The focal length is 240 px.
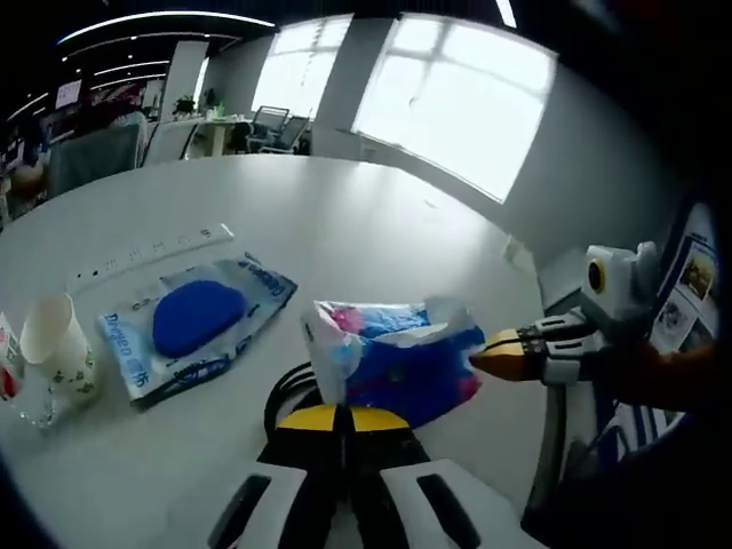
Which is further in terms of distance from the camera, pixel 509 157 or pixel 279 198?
pixel 509 157

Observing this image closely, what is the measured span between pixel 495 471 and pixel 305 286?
319 millimetres

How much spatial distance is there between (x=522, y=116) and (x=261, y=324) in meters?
2.241

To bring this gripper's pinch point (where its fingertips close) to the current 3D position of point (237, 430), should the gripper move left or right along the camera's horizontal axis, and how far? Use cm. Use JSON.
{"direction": "left", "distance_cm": 9.3}

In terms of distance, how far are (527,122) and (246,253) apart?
2.182 m

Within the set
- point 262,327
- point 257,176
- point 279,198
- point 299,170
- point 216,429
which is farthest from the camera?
point 299,170

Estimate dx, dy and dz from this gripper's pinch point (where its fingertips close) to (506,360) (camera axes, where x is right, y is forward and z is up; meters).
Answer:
(0.119, 0.030, -0.004)

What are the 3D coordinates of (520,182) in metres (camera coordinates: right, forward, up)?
(1.300, 1.427, 0.835)

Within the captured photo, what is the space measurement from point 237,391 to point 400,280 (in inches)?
10.78

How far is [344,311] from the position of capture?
0.475ft

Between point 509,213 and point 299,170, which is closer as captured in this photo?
point 299,170

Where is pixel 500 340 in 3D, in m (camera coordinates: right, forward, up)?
(0.123, 0.175, -0.043)

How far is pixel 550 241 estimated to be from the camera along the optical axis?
1.457 m

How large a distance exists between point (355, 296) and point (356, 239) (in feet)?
0.478

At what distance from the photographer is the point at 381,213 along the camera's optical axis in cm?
55.0

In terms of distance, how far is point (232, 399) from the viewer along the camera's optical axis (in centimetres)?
17.5

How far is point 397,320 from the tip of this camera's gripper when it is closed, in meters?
0.053

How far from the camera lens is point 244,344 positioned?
0.692 feet

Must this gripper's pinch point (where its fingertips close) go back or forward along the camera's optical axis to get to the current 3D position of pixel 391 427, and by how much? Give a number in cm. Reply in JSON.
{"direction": "back", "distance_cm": 4.0}

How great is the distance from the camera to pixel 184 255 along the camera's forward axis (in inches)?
10.98

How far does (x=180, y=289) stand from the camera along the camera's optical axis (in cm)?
22.2

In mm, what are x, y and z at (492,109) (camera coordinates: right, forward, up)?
(1133, 1331, 1478)

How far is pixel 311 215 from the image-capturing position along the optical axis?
1.470 feet

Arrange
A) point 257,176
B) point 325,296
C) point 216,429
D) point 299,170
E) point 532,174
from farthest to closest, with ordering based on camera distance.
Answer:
point 532,174
point 299,170
point 257,176
point 325,296
point 216,429

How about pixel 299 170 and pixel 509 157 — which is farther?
pixel 509 157

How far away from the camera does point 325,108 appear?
226.8cm

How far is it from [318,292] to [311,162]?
2.104ft
